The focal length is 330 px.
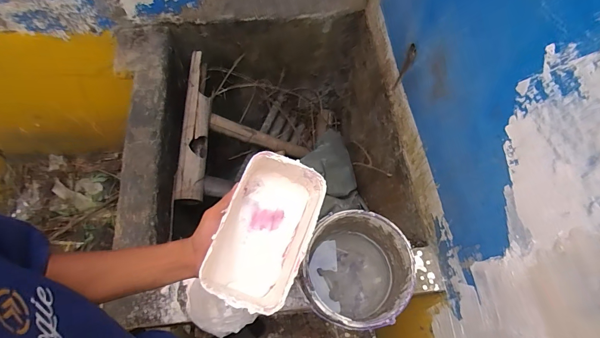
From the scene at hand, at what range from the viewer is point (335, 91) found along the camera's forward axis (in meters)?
1.553

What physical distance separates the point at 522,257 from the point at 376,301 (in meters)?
0.308

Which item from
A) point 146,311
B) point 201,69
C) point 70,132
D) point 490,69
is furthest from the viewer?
point 70,132

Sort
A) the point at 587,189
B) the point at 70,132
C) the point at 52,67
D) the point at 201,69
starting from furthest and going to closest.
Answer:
the point at 70,132, the point at 52,67, the point at 201,69, the point at 587,189

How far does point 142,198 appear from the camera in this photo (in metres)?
0.780

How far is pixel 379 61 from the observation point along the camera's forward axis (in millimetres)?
990

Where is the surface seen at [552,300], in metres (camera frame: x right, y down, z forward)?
(0.324, 0.169, 0.426)

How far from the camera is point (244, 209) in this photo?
493 mm

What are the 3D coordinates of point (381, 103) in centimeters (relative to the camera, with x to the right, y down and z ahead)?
(25.9, -20.7, 105.3)

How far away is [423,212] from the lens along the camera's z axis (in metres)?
0.788

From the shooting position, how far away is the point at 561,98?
15.04 inches

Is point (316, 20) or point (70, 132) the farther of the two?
point (70, 132)

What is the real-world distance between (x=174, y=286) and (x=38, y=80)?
1047mm

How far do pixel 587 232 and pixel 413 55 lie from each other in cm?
53.7

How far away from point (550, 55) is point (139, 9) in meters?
1.026

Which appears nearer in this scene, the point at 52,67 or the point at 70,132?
the point at 52,67

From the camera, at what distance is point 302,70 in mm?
1329

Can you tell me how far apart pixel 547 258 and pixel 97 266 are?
577 millimetres

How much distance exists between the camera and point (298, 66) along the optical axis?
130.5 centimetres

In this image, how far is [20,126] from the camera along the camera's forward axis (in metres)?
1.384

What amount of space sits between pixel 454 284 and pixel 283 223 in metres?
0.409

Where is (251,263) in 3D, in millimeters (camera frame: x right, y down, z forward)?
(-69, 134, 471)

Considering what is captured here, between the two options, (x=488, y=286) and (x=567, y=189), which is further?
(x=488, y=286)
